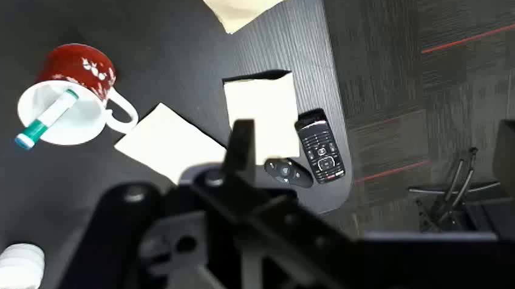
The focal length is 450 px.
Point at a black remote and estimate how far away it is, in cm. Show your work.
Position in the image: (322, 146)
Opposite edges: (303, 152), (335, 140)
Size in the image = √((335 - 303)² + (152 - 140)²) = 34 px
Actual size ≈ 5.8 cm
Depth = focal length · actual size / size in the image = 450 · 5.8 / 34 = 76.8 cm
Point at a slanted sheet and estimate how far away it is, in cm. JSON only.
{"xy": [171, 142], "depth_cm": 69.8}
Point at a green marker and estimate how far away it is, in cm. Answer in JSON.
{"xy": [57, 109], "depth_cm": 54.3}
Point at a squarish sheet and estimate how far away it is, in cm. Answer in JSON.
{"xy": [265, 109], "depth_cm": 69.8}
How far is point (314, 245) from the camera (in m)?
0.085
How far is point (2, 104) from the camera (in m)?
0.613
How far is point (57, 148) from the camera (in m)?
0.669
